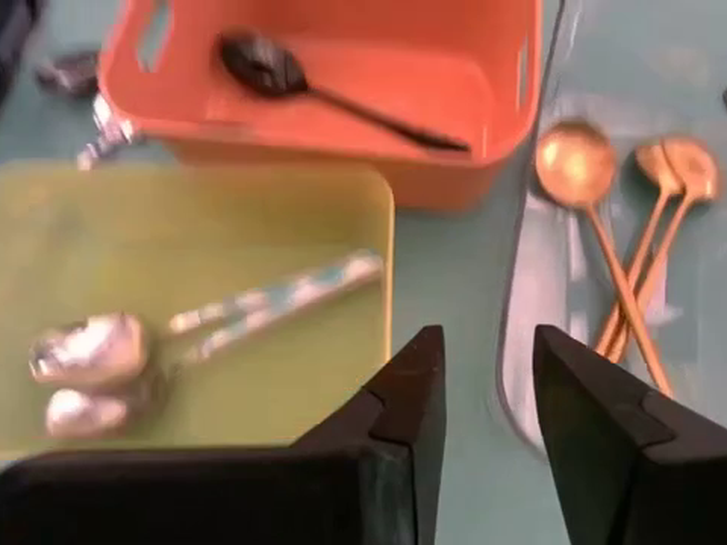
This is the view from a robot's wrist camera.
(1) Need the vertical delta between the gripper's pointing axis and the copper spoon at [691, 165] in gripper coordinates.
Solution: Up 1.2 cm
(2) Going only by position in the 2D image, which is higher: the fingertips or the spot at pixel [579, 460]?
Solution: The fingertips
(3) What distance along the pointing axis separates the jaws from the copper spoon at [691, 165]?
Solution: 20.4 cm
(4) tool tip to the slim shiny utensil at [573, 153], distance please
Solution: 21.9 cm
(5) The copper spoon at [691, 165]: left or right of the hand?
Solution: Right
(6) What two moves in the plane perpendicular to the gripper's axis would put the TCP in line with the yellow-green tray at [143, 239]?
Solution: Left 17.0 cm, down 2.1 cm
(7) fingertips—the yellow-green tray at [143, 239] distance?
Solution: 23.3 cm
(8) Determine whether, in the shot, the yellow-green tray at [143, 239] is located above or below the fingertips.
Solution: Above
